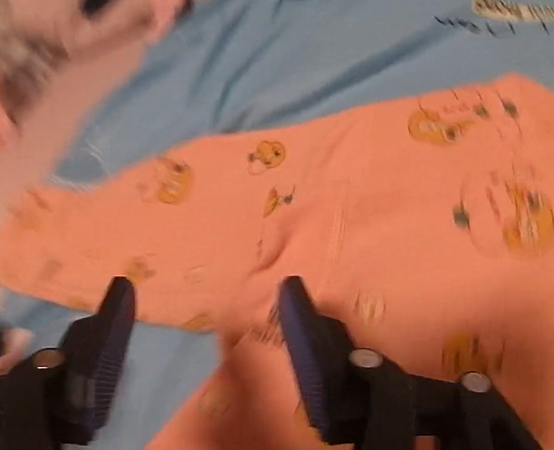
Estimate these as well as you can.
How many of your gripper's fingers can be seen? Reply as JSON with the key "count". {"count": 2}
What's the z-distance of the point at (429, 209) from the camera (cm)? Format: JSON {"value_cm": 17}
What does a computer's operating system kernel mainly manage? Hardware resources and running processes
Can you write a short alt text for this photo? A black two-fingered gripper hovers over an orange garment with a cartoon animal print, lying on blue fabric.
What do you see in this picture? I see a salmon-orange piece of clothing with small yellowish cartoon animals on it, spread over blue fabric, with my dark gripper in front at the bottom.
